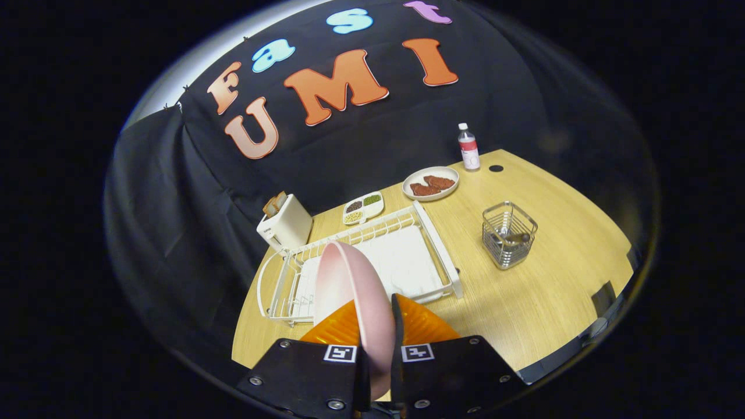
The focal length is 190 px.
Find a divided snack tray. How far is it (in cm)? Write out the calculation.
Pixel: (362, 208)
Edge pixels: (342, 217), (384, 200)
Span in the image = sqrt((384 - 342)^2 + (217 - 200)^2) = 45 px
Real span: about 16.2 cm
Distance = focal length * real span / span in the image = 190 * 16.2 / 45 = 68.4 cm
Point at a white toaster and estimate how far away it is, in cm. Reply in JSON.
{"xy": [285, 224], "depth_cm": 53.9}
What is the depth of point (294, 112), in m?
0.597
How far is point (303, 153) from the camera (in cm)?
71.8
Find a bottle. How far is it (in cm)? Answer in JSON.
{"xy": [468, 146], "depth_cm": 53.5}
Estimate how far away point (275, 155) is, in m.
0.712
